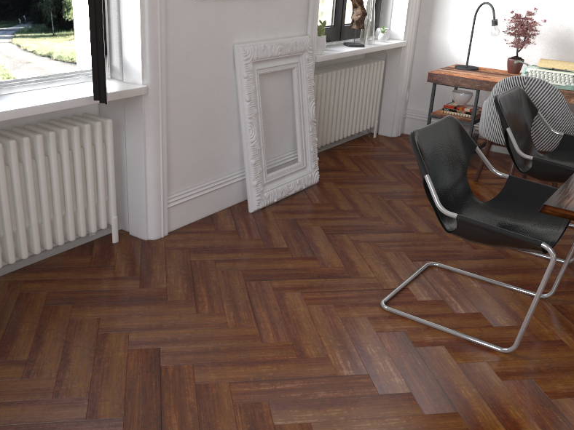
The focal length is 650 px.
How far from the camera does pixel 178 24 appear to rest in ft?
11.5

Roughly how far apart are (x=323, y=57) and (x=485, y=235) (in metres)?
2.45

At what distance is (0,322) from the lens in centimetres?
283

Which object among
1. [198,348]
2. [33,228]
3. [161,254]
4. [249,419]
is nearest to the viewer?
[249,419]

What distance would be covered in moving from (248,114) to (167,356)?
186 cm

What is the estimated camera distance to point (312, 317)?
3049 millimetres

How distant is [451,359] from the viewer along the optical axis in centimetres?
280

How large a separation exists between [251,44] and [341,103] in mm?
1636

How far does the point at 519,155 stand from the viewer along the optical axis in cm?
401

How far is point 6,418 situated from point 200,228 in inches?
74.0

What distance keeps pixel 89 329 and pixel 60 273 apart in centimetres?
59

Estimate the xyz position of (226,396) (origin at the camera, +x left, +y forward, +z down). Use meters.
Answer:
(0.23, 2.46, 0.70)

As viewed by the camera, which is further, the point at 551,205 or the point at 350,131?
the point at 350,131

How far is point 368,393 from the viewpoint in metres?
2.54

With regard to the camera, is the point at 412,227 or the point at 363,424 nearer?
the point at 363,424

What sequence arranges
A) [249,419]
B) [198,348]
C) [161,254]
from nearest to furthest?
[249,419] → [198,348] → [161,254]

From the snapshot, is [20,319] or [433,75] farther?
[433,75]

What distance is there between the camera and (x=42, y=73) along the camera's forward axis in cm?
670

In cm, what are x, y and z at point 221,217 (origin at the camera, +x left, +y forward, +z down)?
(42, 414, 1)

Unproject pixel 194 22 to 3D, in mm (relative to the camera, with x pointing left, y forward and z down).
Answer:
(516, 3612, -1079)

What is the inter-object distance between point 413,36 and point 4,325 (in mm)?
4553

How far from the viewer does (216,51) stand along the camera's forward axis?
3.83m

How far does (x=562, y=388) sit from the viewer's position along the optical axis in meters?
2.66
